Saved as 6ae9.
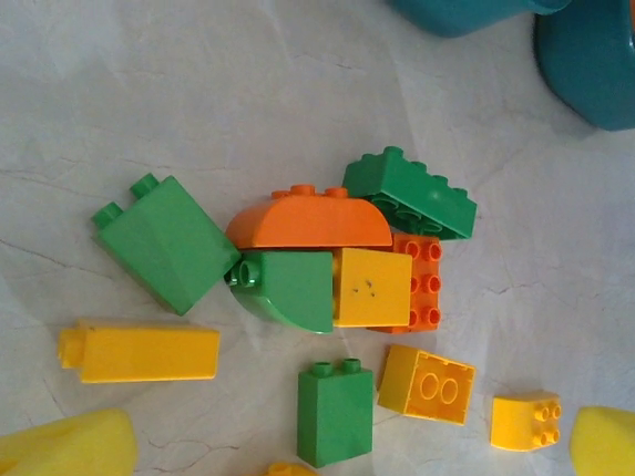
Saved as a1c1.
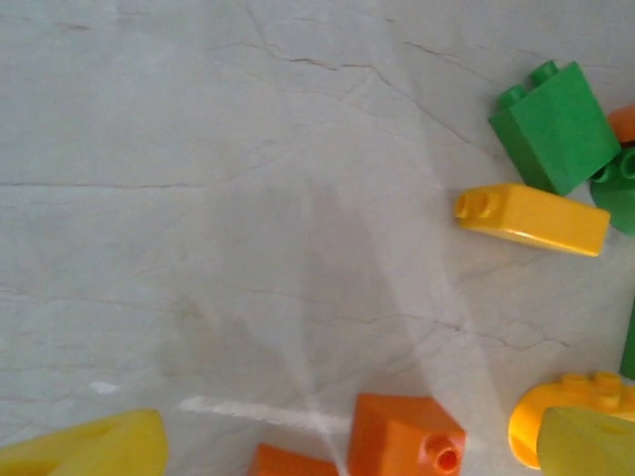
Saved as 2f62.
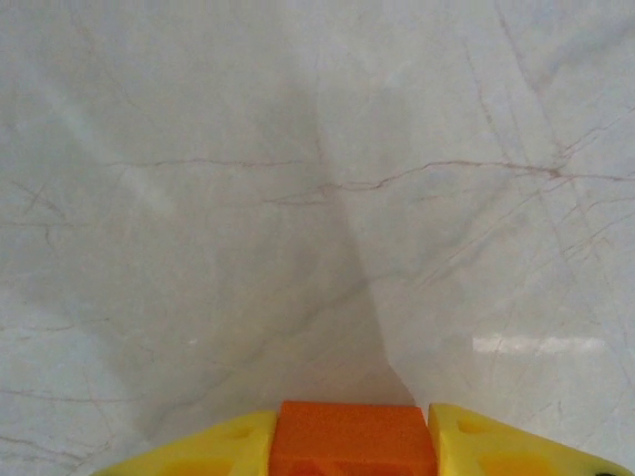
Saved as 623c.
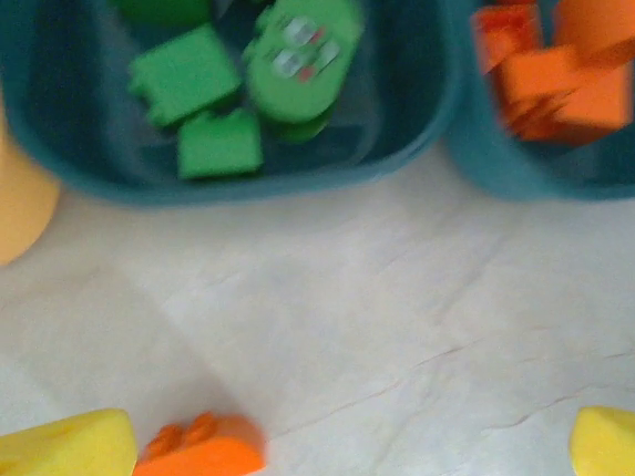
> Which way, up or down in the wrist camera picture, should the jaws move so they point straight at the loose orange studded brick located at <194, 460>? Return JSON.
{"answer": "down"}
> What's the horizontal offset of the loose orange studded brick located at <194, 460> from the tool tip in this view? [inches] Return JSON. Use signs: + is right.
{"right_in": -2.5}
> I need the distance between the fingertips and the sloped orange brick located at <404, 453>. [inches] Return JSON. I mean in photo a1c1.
{"answer_in": 2.4}
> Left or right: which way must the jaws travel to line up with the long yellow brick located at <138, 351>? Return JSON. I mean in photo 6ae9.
{"answer": "left"}
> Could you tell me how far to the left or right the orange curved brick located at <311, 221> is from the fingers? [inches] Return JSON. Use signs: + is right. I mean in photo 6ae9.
{"right_in": -0.6}
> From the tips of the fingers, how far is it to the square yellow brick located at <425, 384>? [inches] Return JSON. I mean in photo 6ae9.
{"answer_in": 5.3}
